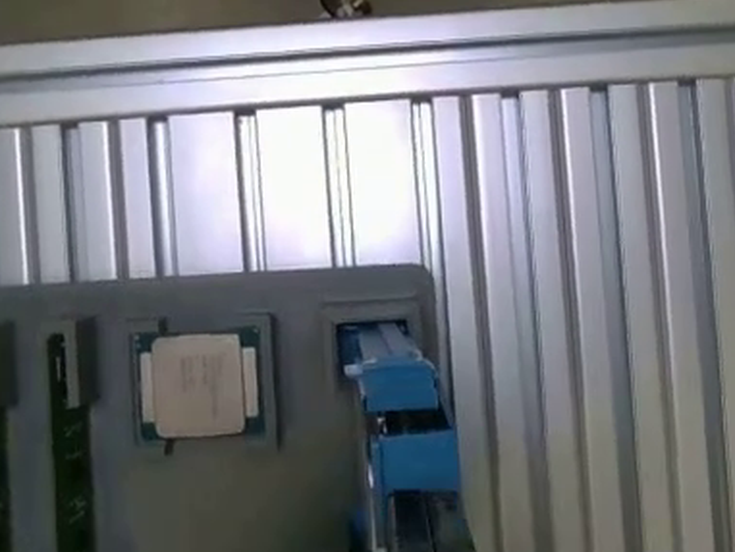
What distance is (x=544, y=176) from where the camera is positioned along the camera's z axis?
0.335m

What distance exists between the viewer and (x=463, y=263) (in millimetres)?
336

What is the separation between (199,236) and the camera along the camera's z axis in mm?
335

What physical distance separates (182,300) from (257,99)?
94 millimetres

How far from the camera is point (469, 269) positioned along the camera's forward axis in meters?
0.336

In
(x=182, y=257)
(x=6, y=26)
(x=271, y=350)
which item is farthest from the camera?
(x=6, y=26)

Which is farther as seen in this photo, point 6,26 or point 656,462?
point 6,26

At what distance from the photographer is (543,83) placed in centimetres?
33.4

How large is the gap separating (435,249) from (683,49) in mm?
144

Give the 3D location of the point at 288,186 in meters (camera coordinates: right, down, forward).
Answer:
(-0.035, -0.040, 0.335)

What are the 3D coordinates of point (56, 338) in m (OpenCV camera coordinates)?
(-0.123, 0.024, 0.301)

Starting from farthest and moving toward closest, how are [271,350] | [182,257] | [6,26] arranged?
1. [6,26]
2. [182,257]
3. [271,350]

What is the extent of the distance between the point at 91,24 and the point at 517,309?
41.26 inches

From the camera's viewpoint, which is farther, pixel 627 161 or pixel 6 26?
pixel 6 26

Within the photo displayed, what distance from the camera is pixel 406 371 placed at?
0.179 metres

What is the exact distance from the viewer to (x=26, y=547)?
0.325 m

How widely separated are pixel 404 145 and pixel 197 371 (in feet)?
0.429

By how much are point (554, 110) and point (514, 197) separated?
43 millimetres

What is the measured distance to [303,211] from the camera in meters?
0.335

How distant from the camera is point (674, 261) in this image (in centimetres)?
33.7

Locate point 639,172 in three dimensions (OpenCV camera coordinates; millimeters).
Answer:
(121, -46, 336)

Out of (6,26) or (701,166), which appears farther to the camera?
(6,26)

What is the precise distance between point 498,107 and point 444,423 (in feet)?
0.645
